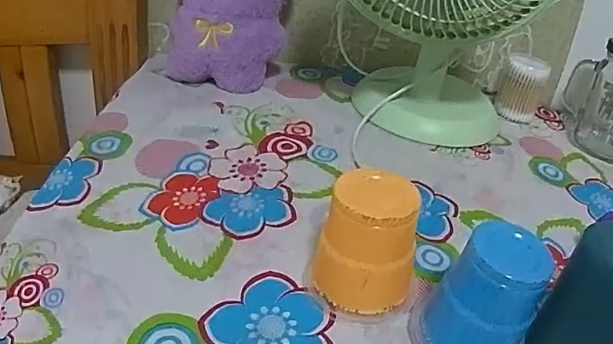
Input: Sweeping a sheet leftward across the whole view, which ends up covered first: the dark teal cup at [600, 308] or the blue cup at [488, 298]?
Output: The dark teal cup.
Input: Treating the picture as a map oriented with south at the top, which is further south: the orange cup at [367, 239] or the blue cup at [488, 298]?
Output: The orange cup.
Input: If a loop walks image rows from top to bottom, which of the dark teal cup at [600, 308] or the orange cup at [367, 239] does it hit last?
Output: The dark teal cup.
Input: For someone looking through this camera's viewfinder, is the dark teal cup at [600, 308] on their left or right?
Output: Right.
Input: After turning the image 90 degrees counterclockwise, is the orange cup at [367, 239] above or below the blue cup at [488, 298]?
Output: Below.
